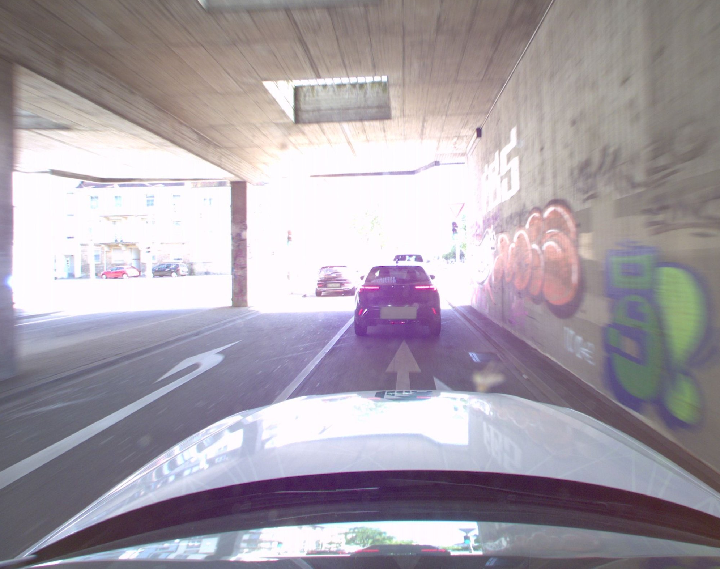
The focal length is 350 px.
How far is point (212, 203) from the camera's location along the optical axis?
45793 mm

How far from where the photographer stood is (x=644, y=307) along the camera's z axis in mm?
2779

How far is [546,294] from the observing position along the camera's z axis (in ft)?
15.9

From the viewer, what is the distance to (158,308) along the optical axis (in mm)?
13447

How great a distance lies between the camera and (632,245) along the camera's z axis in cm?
287

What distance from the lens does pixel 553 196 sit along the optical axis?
4.47 m

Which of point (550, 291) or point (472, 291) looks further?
point (472, 291)

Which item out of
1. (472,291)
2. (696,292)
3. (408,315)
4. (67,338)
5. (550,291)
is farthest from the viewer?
(472,291)

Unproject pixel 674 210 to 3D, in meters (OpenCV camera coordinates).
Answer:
(2.38, -0.54, 2.35)

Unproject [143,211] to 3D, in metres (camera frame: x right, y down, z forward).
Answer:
(-26.80, -9.32, 46.92)

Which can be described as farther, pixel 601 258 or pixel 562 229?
pixel 562 229

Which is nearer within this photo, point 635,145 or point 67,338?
point 635,145

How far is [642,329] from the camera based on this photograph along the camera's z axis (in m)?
2.80

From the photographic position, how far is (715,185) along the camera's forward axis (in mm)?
1984

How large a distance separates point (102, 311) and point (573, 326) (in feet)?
47.9

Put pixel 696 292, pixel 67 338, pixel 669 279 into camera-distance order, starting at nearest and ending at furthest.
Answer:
pixel 696 292 → pixel 669 279 → pixel 67 338

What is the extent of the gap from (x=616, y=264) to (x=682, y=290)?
2.72 ft

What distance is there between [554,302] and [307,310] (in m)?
8.01

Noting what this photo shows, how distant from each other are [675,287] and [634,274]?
0.47 meters

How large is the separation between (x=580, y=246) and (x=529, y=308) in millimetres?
1996

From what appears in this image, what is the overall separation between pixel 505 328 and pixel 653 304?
14.2 ft

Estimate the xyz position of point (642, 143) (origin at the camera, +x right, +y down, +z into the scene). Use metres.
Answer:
(2.41, -1.18, 2.65)

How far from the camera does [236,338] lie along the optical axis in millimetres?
7442
